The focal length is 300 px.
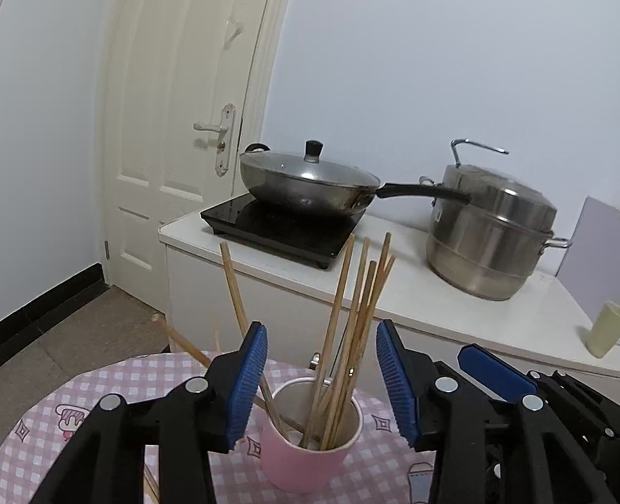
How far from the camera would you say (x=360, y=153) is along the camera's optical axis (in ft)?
2.78

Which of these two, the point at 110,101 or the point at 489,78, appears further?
the point at 110,101

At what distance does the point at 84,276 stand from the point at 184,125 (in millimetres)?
1061

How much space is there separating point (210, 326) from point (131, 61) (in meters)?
1.20

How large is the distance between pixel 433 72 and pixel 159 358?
3.000 feet

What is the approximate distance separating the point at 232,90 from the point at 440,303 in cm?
89.2

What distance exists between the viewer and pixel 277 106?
866 mm

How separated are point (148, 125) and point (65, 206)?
632mm

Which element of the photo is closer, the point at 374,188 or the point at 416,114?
the point at 374,188

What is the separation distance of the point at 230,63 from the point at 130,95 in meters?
0.54

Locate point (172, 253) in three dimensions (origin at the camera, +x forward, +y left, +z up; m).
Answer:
(0.551, 0.270, -0.003)

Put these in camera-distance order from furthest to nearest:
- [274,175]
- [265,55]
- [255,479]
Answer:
[265,55], [274,175], [255,479]

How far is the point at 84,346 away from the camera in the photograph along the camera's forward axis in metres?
1.05

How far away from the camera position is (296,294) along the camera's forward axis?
1.612 ft

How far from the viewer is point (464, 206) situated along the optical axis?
513 mm

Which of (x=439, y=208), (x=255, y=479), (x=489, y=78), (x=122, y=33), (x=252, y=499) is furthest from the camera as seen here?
(x=122, y=33)

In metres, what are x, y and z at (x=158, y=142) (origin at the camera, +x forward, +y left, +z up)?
(1.054, 0.617, 0.440)

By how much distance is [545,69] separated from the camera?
556 millimetres

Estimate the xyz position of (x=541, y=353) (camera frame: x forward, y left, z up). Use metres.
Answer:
(0.389, -0.402, -0.178)

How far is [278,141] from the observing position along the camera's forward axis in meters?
0.91

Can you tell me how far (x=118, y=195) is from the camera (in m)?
1.23

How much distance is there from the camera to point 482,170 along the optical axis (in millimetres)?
513

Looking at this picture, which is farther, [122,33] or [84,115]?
[84,115]
